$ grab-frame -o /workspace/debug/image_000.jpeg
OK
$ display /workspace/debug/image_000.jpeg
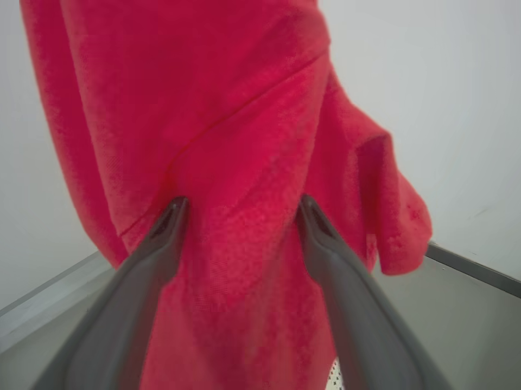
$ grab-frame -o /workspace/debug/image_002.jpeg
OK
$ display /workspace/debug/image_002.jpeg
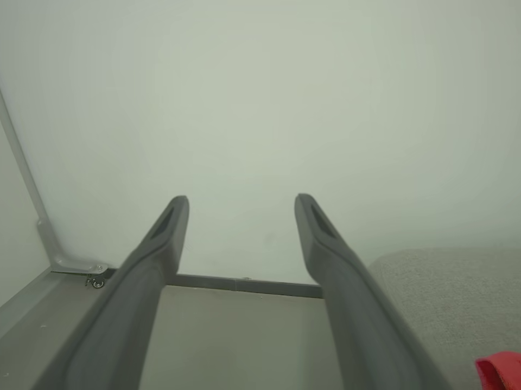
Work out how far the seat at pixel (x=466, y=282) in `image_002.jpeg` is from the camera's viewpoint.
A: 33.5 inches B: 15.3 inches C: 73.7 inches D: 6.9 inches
B
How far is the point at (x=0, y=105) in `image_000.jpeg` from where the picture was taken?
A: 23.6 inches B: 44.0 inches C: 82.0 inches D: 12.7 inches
D
